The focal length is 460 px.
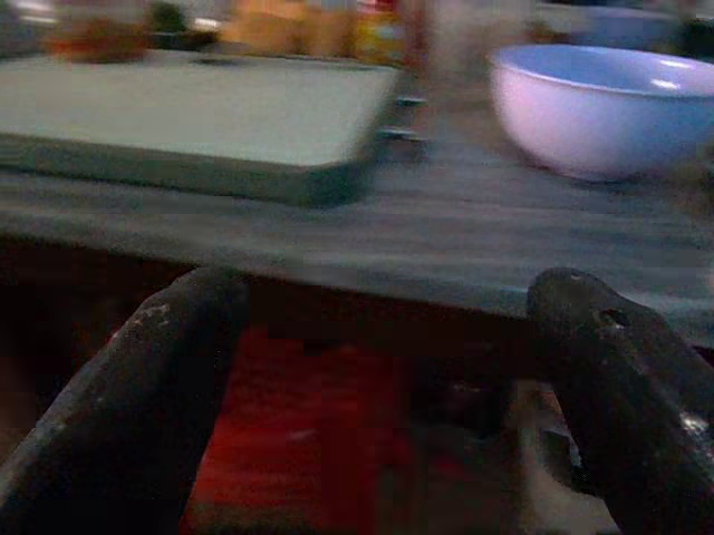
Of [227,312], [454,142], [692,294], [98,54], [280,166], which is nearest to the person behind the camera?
[227,312]

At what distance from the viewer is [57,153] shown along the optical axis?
0.258 meters

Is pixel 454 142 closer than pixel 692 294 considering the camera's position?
No

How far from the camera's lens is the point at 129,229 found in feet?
0.759

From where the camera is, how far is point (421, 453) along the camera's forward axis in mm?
879

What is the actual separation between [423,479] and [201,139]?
2.594ft

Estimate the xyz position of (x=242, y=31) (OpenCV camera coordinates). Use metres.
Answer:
(-0.130, -0.260, 0.499)

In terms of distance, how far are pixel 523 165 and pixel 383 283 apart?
0.144 m

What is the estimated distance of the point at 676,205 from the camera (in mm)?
251

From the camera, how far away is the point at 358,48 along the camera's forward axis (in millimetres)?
491

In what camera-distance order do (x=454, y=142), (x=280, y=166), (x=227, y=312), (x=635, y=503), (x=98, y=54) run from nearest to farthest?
(x=635, y=503)
(x=227, y=312)
(x=280, y=166)
(x=454, y=142)
(x=98, y=54)

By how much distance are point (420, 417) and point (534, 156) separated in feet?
2.253

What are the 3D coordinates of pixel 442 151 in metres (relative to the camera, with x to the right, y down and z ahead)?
(0.055, -0.079, 0.309)

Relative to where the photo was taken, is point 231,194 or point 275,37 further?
point 275,37

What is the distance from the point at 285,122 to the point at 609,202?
0.203 meters

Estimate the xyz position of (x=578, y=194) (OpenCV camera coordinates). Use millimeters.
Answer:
(126, -42, 262)

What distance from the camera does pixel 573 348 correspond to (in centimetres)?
8.0

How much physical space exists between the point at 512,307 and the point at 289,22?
432mm

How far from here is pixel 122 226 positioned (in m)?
0.233

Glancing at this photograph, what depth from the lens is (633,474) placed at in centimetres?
6.4

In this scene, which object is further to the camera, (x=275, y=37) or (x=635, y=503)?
(x=275, y=37)

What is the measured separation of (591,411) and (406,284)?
0.444ft

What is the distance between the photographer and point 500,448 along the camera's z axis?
2.889ft
